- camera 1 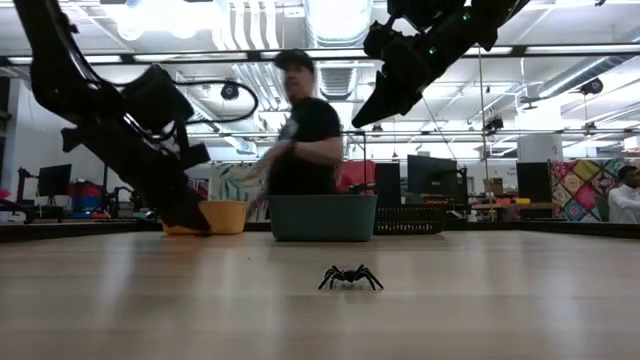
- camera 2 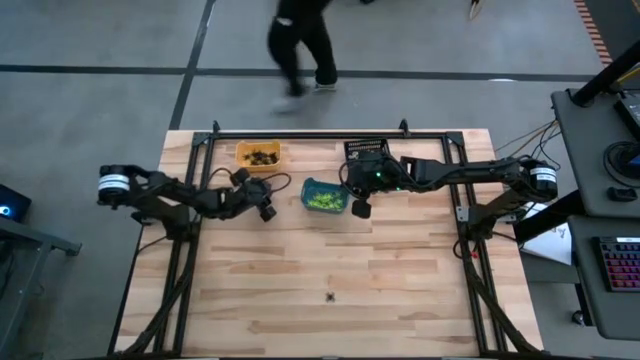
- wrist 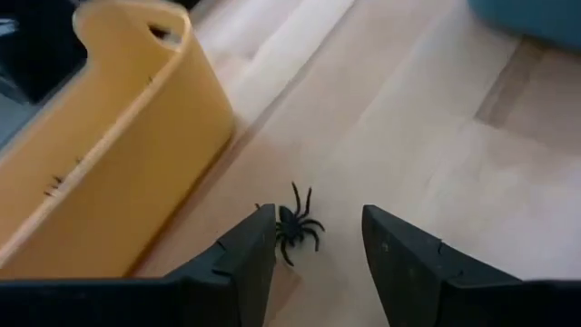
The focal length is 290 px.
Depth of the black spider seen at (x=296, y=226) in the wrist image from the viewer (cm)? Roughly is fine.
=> 13cm
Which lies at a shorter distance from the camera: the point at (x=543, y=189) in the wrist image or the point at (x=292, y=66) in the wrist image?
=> the point at (x=543, y=189) in the wrist image
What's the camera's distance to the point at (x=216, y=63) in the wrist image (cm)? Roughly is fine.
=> 20cm
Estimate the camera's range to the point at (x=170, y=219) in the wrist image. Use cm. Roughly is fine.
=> 15cm
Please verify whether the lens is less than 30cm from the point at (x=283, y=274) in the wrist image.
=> yes
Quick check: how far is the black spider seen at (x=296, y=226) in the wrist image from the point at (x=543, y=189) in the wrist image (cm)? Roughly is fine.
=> 9cm
